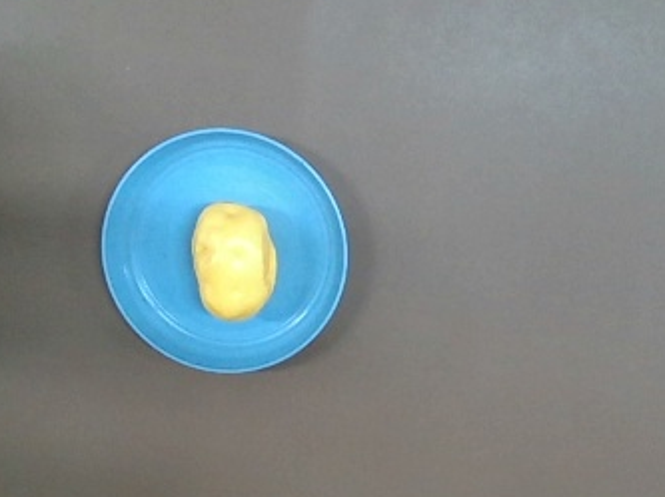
If I'm setting the light-blue plate seen at (202, 168) down, will it need less room than the yellow potato seen at (232, 252)?
Answer: No
If the image were mistakenly rotated 180 degrees, which side of centre would the yellow potato seen at (232, 252) land on, left or right?
Answer: Right
Which would take fewer copies to span the length of a table: the light-blue plate seen at (202, 168) or the yellow potato seen at (232, 252)?
Answer: The light-blue plate
In a left-to-right scan of the image, is the light-blue plate seen at (202, 168) met before or after the midpoint?
Answer: Before
